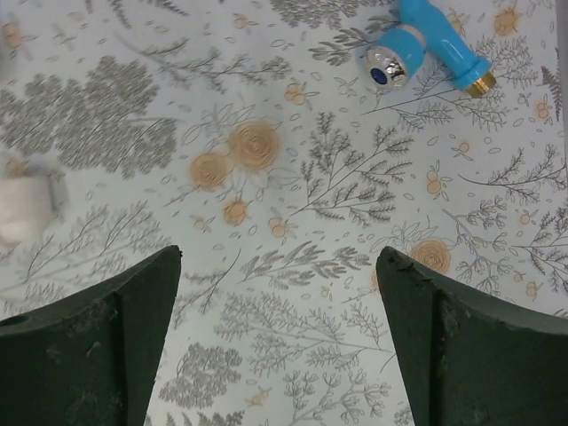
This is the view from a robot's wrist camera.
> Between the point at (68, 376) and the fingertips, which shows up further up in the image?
In the image, the fingertips appear further up.
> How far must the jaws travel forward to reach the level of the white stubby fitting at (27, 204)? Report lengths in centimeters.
Approximately 7.5cm.
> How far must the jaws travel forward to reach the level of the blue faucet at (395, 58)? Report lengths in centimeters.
Approximately 15.7cm.
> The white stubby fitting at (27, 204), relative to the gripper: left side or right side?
Pretty sure it's left.
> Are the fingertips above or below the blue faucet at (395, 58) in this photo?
The fingertips appear below the blue faucet at (395, 58) in the photo.
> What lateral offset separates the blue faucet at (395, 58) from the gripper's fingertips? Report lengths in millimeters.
Looks like 84mm to the right.
